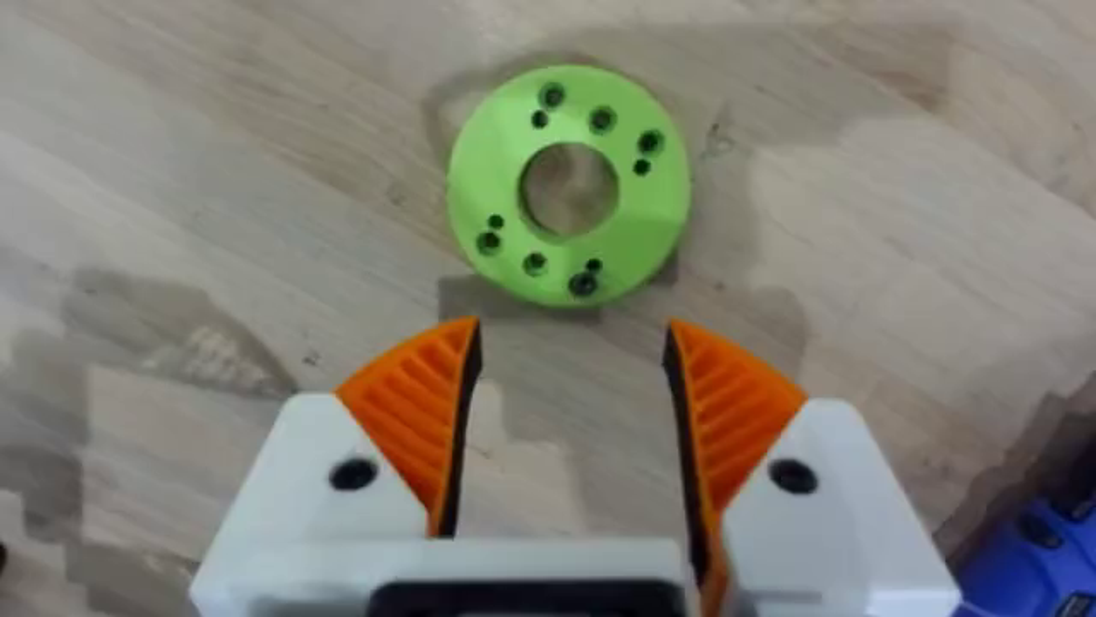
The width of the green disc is nine centimetres.
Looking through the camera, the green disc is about twenty-two centimetres away.
